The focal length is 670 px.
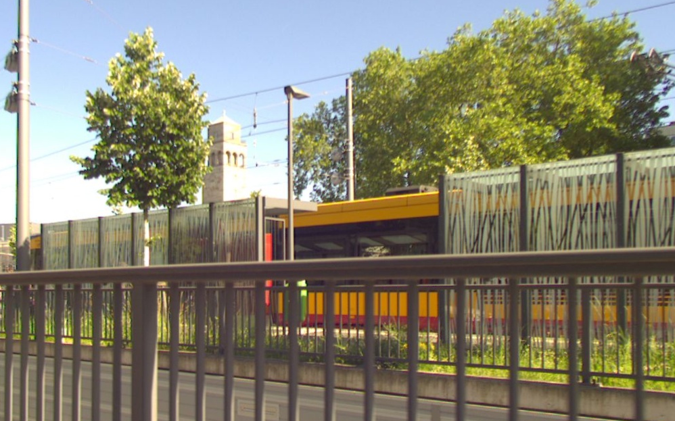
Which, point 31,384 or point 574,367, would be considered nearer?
point 574,367

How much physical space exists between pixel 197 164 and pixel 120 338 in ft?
11.2

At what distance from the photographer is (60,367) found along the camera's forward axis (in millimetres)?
11311

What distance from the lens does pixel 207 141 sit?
12.8 meters

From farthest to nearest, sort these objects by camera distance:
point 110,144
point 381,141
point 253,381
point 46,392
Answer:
point 381,141, point 110,144, point 46,392, point 253,381

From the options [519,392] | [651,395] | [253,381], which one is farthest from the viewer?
[253,381]

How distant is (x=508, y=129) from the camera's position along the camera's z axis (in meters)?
38.0

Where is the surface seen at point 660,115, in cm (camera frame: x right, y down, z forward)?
(2157, -610, 5094)

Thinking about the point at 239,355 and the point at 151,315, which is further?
the point at 151,315

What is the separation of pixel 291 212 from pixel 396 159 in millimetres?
27326

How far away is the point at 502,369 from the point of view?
25.9 feet

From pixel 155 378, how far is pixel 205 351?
88cm

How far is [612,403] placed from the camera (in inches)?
266

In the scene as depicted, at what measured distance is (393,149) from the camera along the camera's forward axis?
149 feet

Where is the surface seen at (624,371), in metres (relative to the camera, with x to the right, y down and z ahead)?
(3.00, 1.68, 7.62)

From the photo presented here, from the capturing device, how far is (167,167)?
13.1 m

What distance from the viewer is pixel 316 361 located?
353 inches

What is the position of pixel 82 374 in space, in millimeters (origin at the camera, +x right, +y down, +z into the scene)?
(-4418, 2757, 11050)

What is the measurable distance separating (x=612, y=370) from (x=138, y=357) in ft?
22.1

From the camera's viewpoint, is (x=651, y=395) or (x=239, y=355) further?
(x=239, y=355)

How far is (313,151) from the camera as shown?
194 feet

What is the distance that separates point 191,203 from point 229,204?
2.71ft

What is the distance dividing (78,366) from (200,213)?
13.0 ft
